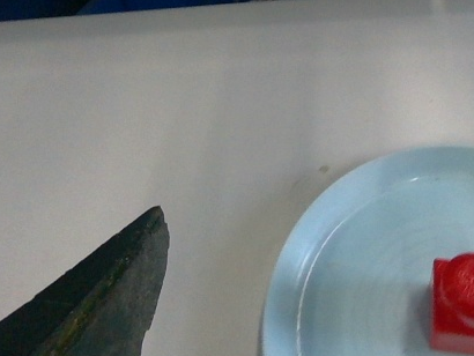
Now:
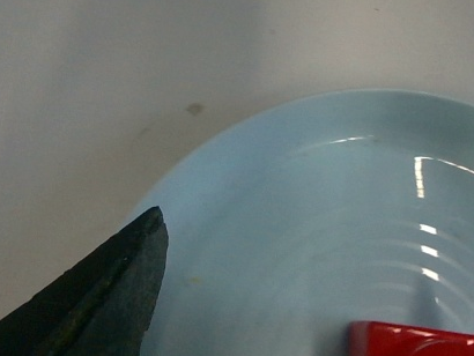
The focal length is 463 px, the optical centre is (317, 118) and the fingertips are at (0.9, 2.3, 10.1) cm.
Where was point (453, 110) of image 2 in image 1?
out of view
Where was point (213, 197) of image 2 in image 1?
[339, 217]
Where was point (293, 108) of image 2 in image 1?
[380, 162]
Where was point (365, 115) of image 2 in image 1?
[427, 162]
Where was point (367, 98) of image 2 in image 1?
[426, 152]
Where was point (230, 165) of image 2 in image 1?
[348, 198]
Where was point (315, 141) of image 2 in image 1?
[398, 181]
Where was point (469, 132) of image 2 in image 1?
out of view
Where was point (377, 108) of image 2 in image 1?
[433, 157]
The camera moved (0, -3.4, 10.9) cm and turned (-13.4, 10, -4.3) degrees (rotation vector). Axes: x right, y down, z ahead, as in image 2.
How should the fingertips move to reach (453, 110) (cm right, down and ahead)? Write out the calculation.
In image 1: out of view, so can't triangulate
Estimated depth: about 16.4 cm
Right of the camera = (x - centre x) * depth / focal length = (453 - 317) * 16.4 / 463 = 4.8 cm
Down from the camera = (y - centre y) * depth / focal length = (110 - 118) * 16.4 / 463 = -0.3 cm
Offset = (right, down, depth) - fingertips = (4.8, -0.3, 16.4) - (0.9, 2.3, 10.1) = (3.9, -2.6, 6.3) cm
Between the fingers? no
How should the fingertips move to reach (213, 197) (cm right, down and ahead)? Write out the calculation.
In image 1: (339, 217)
Lens distortion: small
With the camera's turn undone = (339, 217) rotated by (13.4, -10, 4.3) degrees = (255, 106)
Disparity in y = 106 - 197 = -91 px
Pixels from centre = 106 - 118 = -12 px
Depth = (focal length * move down - pixels from centre * move ahead) / disparity = (463 * (-3.4) - (-12) * 10.9) / (-91) = (-1574.2 - (-130.8)) / (-91) = -1443.4 / (-91) = 15.9 cm
Right of the camera = (x - centre x) * depth / focal length = (213 - 317) * 15.9 / 463 = -3.6 cm
Down from the camera = (y - centre y) * depth / focal length = (197 - 118) * 15.9 / 463 = 2.7 cm
Offset = (right, down, depth) - fingertips = (-3.6, 2.7, 15.9) - (0.9, 2.3, 10.1) = (-4.5, 0.4, 5.8) cm
Between the fingers? no
